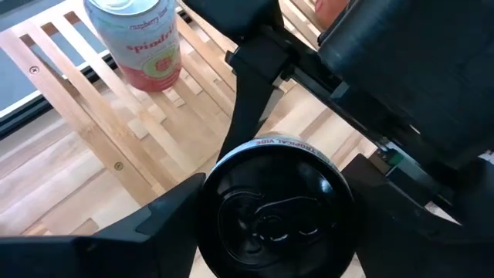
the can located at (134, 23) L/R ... left
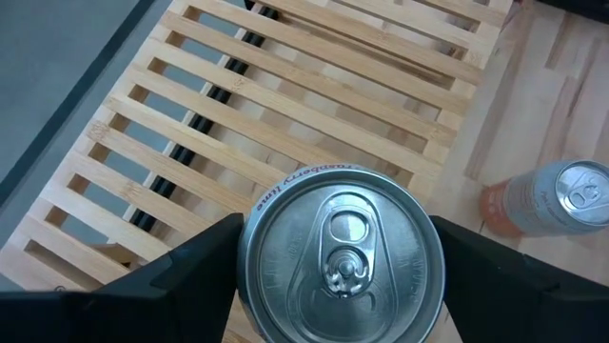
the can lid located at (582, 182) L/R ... right
